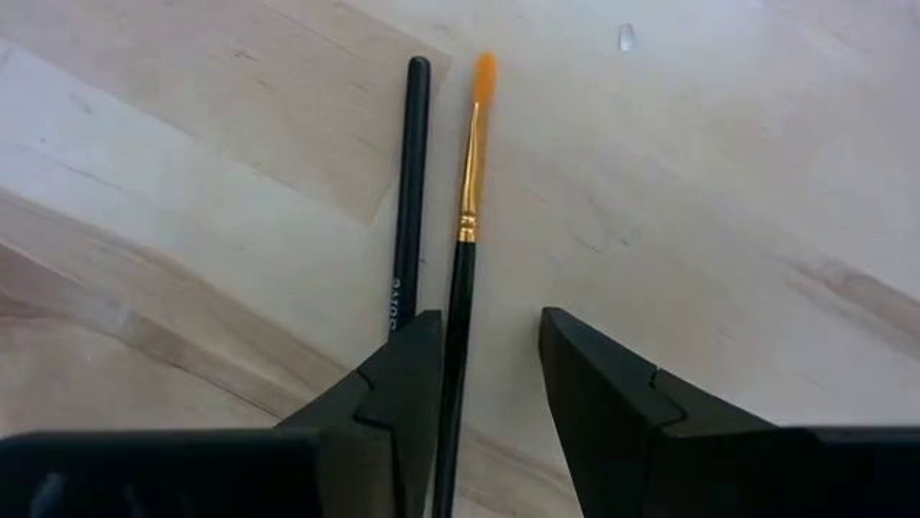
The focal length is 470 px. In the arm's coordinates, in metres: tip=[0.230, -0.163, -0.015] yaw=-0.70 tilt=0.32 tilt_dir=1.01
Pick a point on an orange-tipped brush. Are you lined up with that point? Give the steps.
Orange-tipped brush: at (467, 216)
Spot straight below the gripper: (503, 337)
Error right in the image ≈ -0.008 m
Error up in the image ≈ 0.027 m
Image right, in the arm's axes = (cos(yaw), sin(yaw)) = (cos(-0.70), sin(-0.70)) = (0.765, -0.644)
Image up, in the arm's axes = (-sin(yaw), cos(yaw)) = (0.644, 0.765)
Move = error right * image right + error up * image up = -0.008 * (0.765, -0.644) + 0.027 * (0.644, 0.765) = (0.011, 0.026) m
New position = tip + move = (0.230, -0.163) + (0.011, 0.026) = (0.241, -0.137) m
Distance to move = sqrt(0.011^2 + 0.026^2) = 0.028 m
Lined up (within 0.02 m)? 0.028 >= 0.02, so no
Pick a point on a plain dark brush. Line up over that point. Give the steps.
Plain dark brush: at (413, 189)
Spot straight below the gripper: (503, 337)
Error right in the image ≈ -0.021 m
Error up in the image ≈ 0.034 m
Image right, in the arm's axes = (cos(yaw), sin(yaw)) = (cos(-0.70), sin(-0.70)) = (0.765, -0.644)
Image up, in the arm's axes = (-sin(yaw), cos(yaw)) = (0.644, 0.765)
Move = error right * image right + error up * image up = -0.021 * (0.765, -0.644) + 0.034 * (0.644, 0.765) = (0.006, 0.040) m
New position = tip + move = (0.230, -0.163) + (0.006, 0.040) = (0.236, -0.123) m
Distance to move = sqrt(0.006^2 + 0.040^2) = 0.040 m
Lined up before moving (within 0.02 m)? 0.040 >= 0.02, so no
